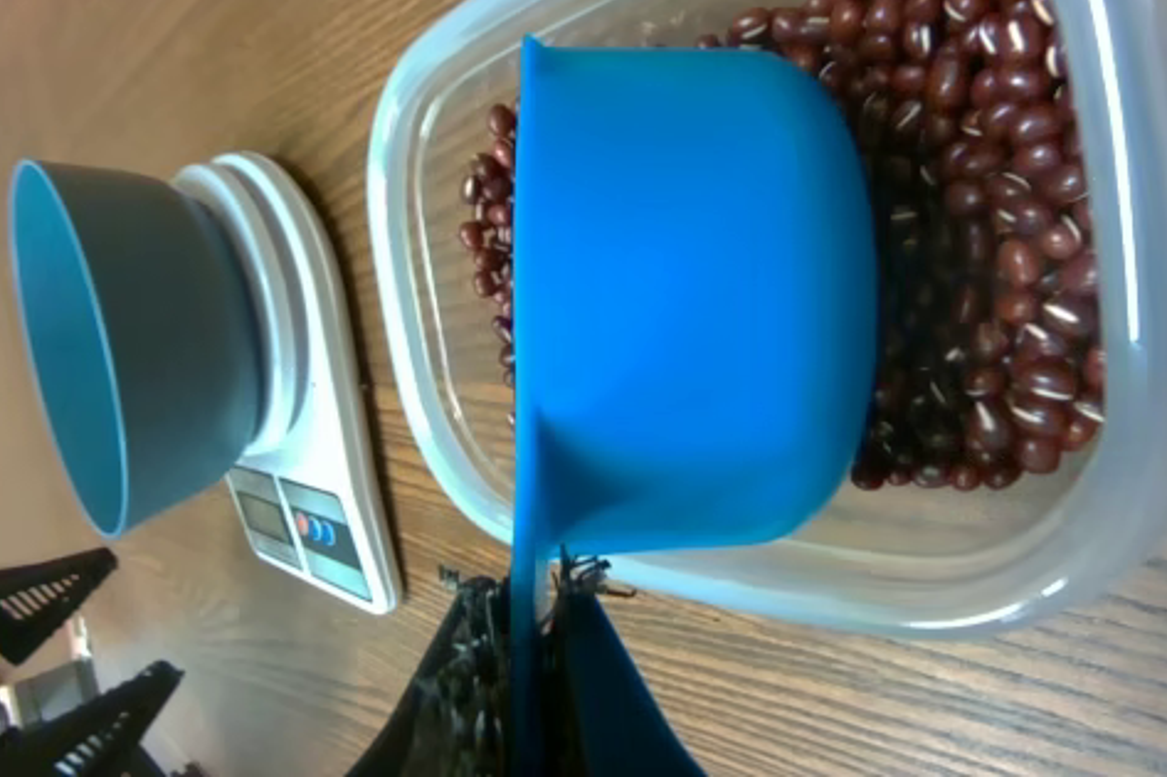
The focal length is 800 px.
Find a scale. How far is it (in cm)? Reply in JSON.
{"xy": [304, 482], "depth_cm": 38.3}
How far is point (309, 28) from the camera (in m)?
0.347
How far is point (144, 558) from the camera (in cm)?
72.4
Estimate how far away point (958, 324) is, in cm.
13.1
